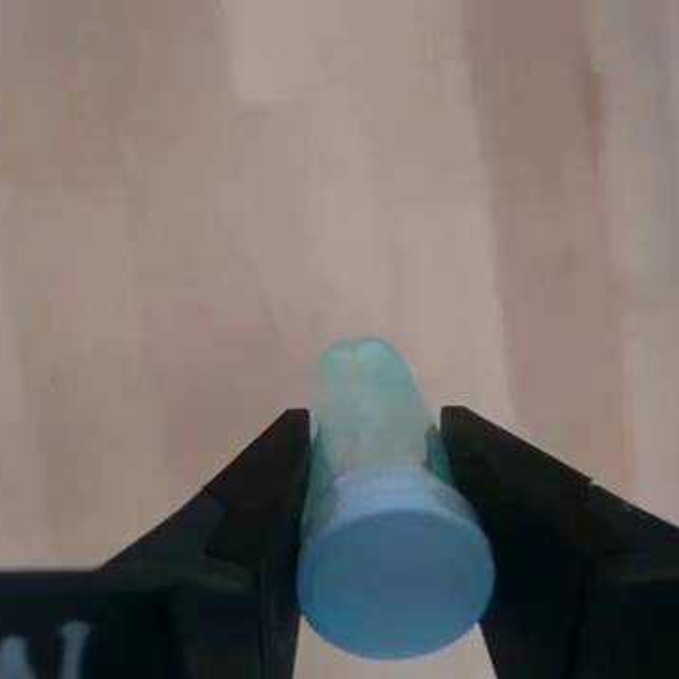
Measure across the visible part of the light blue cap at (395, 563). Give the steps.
Physical span ≈ 2.4 cm
Endpoints: (300, 563), (493, 563)
Apparent span = 493 - 300 = 193 px
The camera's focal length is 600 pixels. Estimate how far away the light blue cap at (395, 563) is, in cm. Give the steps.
Distance from the camera = focal length * physical span / apparent span = 600 * 2.4 / 193 = 7.5 cm
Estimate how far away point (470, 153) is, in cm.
24.4
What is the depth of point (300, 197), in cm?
23.9
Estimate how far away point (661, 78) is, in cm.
24.9
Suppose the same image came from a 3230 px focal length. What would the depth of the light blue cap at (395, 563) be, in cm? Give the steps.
Distance from the camera = focal length * physical span / apparent span = 3230 * 2.4 / 193 = 40.2 cm
